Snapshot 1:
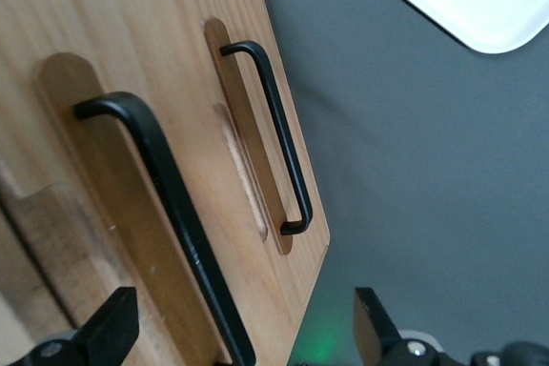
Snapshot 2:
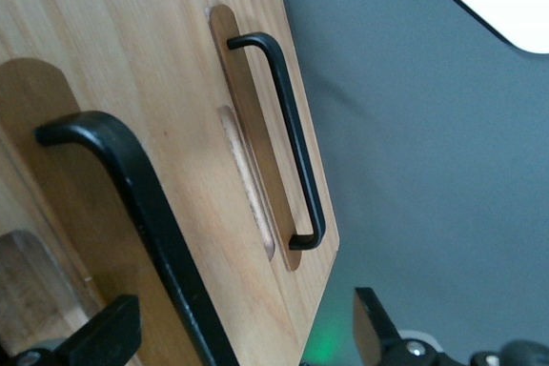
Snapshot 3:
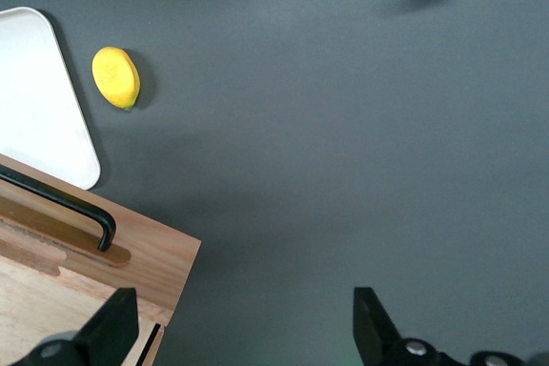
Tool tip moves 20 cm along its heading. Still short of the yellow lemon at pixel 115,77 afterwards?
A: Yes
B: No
A
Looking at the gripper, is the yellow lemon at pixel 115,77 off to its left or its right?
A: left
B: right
A
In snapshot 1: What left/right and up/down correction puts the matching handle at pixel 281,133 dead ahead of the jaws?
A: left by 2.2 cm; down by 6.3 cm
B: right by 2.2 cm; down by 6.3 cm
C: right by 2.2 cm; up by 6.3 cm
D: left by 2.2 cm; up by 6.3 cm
C
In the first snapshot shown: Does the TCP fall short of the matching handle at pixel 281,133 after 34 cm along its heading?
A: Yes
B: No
B
